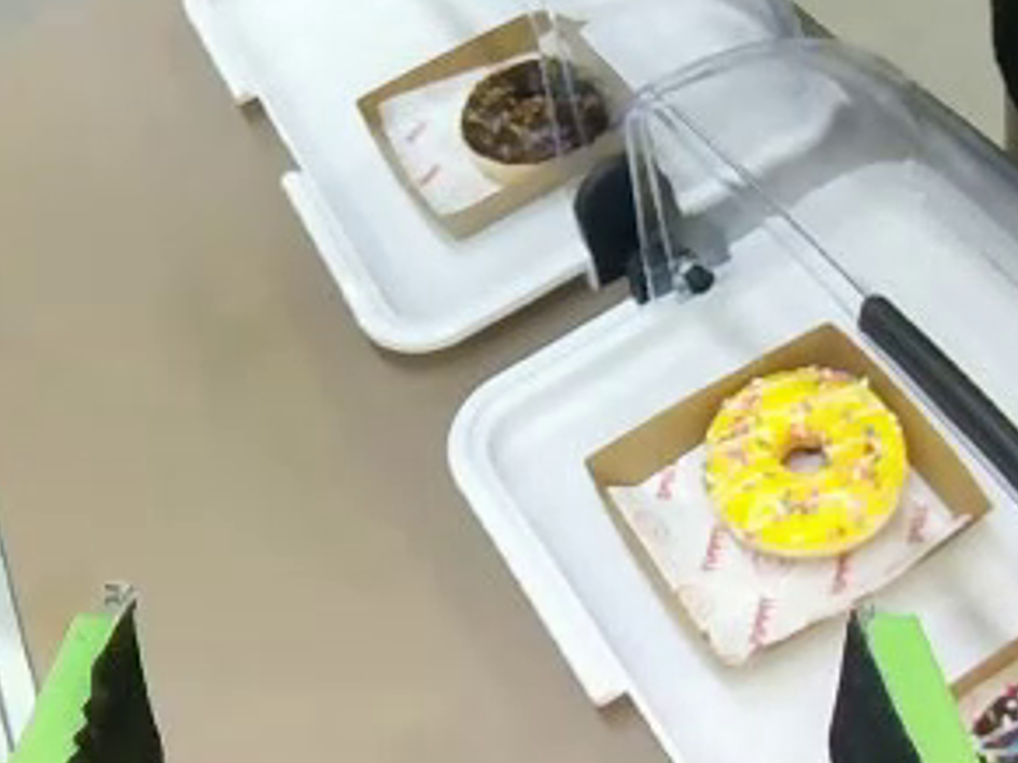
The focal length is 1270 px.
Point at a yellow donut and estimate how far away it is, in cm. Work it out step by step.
Location: (827, 509)
Opposite edges: (704, 473), (906, 453)
Size in pixels = √((906 - 704)² + (473 - 453)²) = 203 px
Physical size ≈ 9.4 cm
Depth = focal length × physical size / size in pixels = 1270 × 9.4 / 203 = 58.8 cm
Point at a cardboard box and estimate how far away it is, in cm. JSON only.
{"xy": [477, 54], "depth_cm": 81.7}
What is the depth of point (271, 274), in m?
0.772
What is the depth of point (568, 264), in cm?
68.1
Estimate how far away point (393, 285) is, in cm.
72.8
